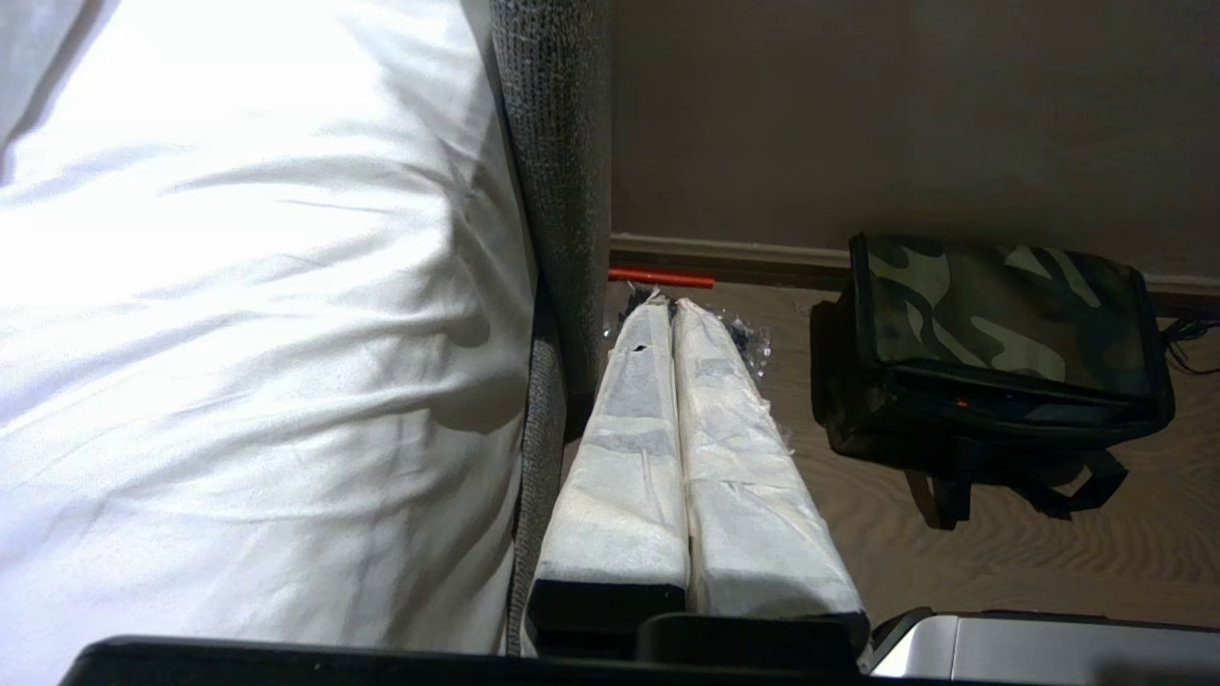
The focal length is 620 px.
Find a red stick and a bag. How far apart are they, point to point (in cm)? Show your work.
Red stick: at (645, 274), depth ≈ 90.6 cm
Bag: at (988, 370), depth ≈ 65.2 cm
Gap across the image ≈ 37.2 cm
Depth gap = 90.6 - 65.2 = 25.4 cm
Straight-line distance = √(gap across the image² + depth gap²) = √(37.2² + 25.4²) = 45.0 cm
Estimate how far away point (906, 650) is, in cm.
46.2
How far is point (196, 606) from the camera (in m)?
0.180
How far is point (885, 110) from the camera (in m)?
0.640
